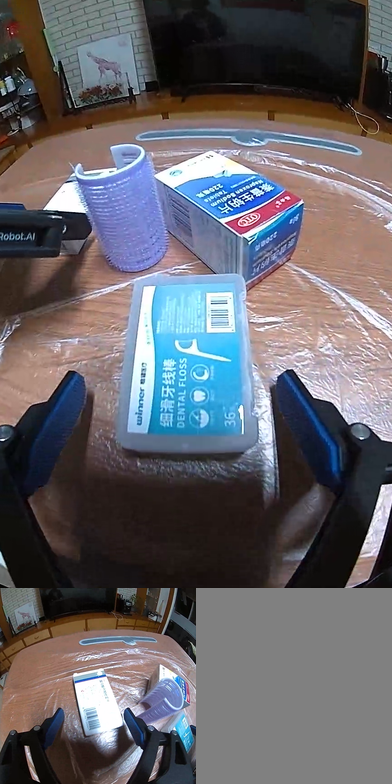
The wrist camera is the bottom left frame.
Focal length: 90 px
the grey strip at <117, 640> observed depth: 23.1 cm
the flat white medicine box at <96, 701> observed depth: 12.2 cm
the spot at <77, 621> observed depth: 111.2 cm
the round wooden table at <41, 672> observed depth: 16.3 cm
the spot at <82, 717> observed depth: 11.0 cm
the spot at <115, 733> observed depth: 11.4 cm
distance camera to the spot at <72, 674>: 16.2 cm
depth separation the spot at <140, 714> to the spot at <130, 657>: 8.2 cm
